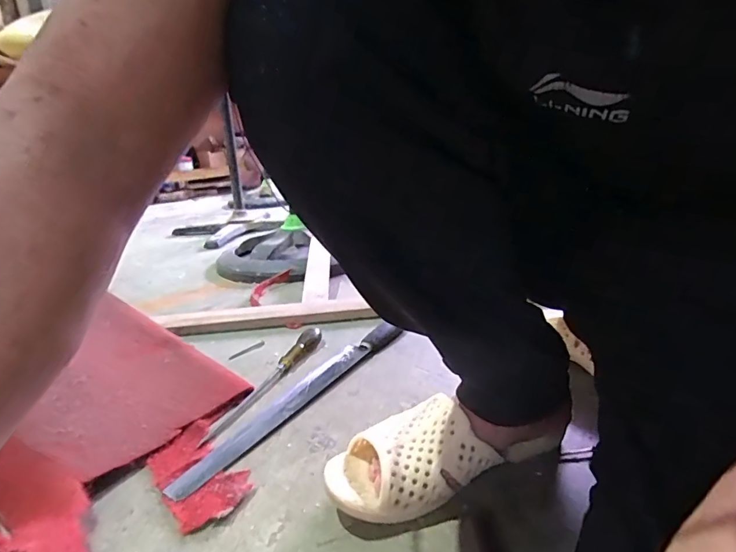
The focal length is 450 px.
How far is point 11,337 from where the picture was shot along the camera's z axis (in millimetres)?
204

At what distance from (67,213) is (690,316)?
1.211 ft

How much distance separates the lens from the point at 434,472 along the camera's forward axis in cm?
40.5

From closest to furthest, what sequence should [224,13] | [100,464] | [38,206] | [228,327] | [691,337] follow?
[38,206] < [224,13] < [691,337] < [100,464] < [228,327]

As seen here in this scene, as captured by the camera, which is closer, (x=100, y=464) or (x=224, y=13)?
(x=224, y=13)

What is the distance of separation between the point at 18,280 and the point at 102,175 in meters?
0.063

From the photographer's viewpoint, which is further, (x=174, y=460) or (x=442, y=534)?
(x=174, y=460)

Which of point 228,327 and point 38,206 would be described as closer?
point 38,206

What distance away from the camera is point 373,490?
41.3 centimetres

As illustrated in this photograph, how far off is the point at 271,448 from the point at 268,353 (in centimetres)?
24.1

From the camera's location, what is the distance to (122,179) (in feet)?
0.772

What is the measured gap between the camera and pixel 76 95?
211 millimetres

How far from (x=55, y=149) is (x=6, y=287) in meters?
0.067

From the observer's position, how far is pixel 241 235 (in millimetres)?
1636

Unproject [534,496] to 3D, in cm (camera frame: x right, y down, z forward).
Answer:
(15.5, 20.6, 42.3)

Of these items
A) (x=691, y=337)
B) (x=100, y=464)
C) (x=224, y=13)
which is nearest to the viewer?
(x=224, y=13)

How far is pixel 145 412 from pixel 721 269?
0.578 meters

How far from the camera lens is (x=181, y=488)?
18.28 inches

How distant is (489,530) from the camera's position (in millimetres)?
383

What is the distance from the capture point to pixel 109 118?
221 millimetres

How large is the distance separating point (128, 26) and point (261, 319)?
67.3 cm

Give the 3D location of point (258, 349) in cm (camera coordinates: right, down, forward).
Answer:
(-18.7, 12.6, 76.4)

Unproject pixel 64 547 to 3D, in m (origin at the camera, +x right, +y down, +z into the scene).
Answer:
(-0.258, 0.230, 0.380)
